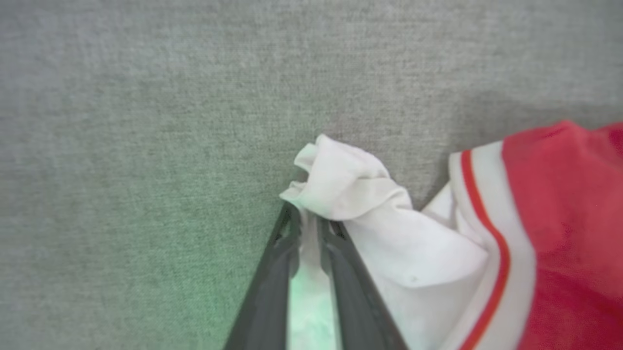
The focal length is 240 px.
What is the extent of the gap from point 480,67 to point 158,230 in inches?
5.37

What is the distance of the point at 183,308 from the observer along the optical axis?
0.099 m

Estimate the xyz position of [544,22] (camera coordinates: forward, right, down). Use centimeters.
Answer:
(8.6, 9.1, -6.4)

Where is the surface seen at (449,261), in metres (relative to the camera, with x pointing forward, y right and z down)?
(0.089, 0.052, 0.029)

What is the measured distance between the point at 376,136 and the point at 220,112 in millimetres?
57

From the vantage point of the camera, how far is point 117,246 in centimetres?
9.0

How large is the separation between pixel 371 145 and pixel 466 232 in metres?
0.050

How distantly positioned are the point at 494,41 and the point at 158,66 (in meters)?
0.121

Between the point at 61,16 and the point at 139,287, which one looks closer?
the point at 61,16

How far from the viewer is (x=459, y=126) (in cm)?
9.0

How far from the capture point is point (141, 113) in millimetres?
80

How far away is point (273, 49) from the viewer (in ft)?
0.261

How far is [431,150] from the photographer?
9.2 centimetres

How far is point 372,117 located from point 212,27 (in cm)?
6.2

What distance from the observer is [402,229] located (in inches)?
3.46

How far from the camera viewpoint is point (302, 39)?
0.080 m

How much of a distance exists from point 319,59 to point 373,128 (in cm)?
3.1

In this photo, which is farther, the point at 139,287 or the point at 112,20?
the point at 139,287

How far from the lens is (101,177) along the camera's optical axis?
84mm

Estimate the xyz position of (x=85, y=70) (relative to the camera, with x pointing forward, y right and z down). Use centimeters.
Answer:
(7.6, -7.7, -3.9)
